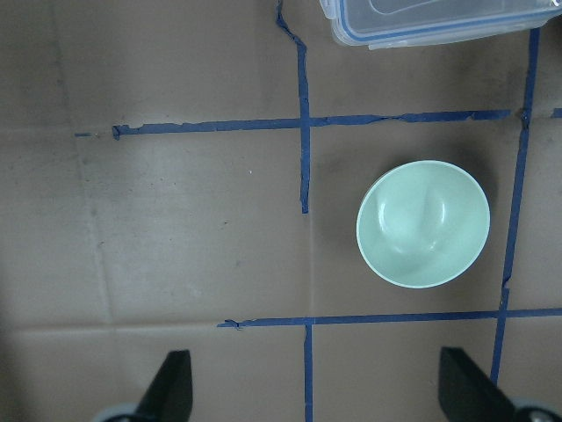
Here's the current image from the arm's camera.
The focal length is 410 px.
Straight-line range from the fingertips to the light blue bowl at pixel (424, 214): 33.6 centimeters.
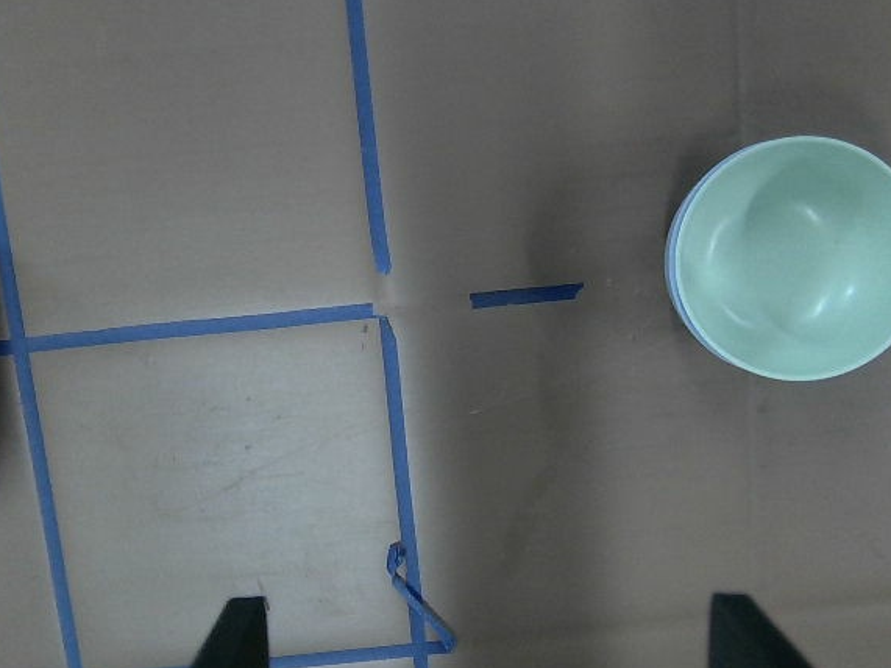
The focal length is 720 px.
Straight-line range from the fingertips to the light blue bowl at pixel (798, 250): 38.7 centimeters.
